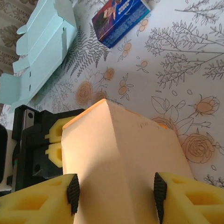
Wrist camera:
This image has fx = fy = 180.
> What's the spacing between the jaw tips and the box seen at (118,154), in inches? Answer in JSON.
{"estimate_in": 0.6}
